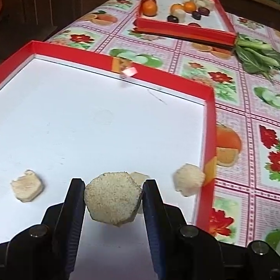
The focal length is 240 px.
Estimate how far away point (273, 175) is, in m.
0.223
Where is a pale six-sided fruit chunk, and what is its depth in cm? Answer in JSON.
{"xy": [112, 198], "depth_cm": 11.3}
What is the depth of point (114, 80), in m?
0.312
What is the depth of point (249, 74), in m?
0.366
